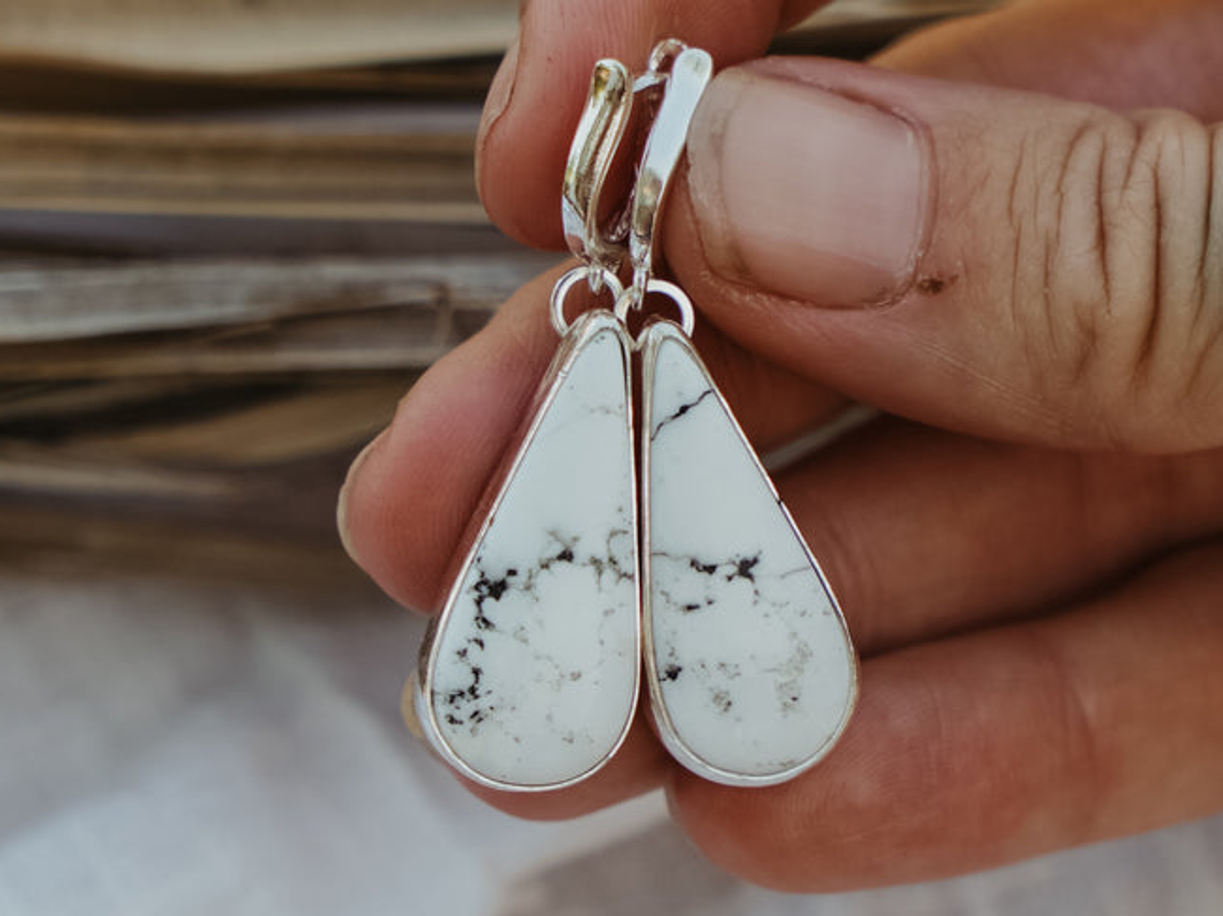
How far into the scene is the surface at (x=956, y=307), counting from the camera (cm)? The photo places the surface at (x=956, y=307) at a depth of 18.6 cm.
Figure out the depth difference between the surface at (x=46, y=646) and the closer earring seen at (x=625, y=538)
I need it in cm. Compared with the earring seen at (x=625, y=538), the surface at (x=46, y=646) is farther from the lens by 5.3 cm.
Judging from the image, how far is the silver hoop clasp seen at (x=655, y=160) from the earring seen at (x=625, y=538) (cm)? In the real scene, the silver hoop clasp seen at (x=655, y=160) and the earring seen at (x=625, y=538) are separated by 2.3 cm, point to point.
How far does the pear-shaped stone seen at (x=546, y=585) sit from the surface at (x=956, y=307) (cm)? The vector from the surface at (x=956, y=307) to the pear-shaped stone seen at (x=546, y=585) has a length of 3.0 cm.
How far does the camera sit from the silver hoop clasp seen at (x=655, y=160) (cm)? The photo places the silver hoop clasp seen at (x=655, y=160) at a depth of 18.9 cm.
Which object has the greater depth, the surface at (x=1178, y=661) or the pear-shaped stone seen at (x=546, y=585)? Between the surface at (x=1178, y=661) and the pear-shaped stone seen at (x=546, y=585), the object deeper in the scene is the surface at (x=1178, y=661).
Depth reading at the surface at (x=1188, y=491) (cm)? The range from the camera to the surface at (x=1188, y=491) is 23.1 cm.
